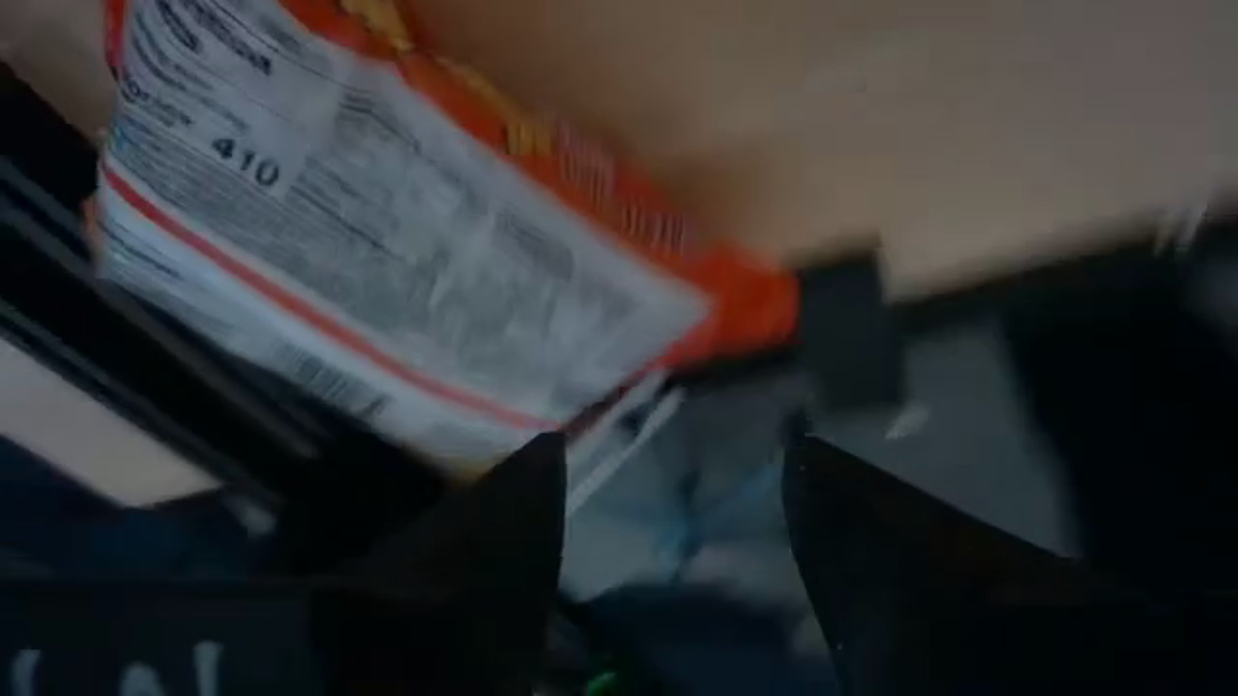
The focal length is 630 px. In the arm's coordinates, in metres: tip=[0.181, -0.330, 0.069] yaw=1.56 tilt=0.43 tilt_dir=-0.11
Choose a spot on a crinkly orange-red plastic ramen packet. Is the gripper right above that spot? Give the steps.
Crinkly orange-red plastic ramen packet: at (368, 231)
Going straight down, the gripper lands at: (676, 283)
Gap right in the image: about -0.067 m
Gap up in the image: about 0.015 m
Image right, in the arm's axes = (cos(yaw), sin(yaw)) = (cos(1.56), sin(1.56)) = (0.011, 1.000)
Image up, in the arm's axes = (-sin(yaw), cos(yaw)) = (-1.000, 0.011)
Move = gap right * image right + gap up * image up = -0.067 * (0.011, 1.000) + 0.015 * (-1.000, 0.011) = (-0.016, -0.067) m
Target = tip + move = (0.181, -0.330) + (-0.016, -0.067) = (0.165, -0.397) m
Distance to move = sqrt((-0.016)^2 + (-0.067)^2) = 0.069 m
Lined up (within 0.02 m)? 0.069 >= 0.02, so no
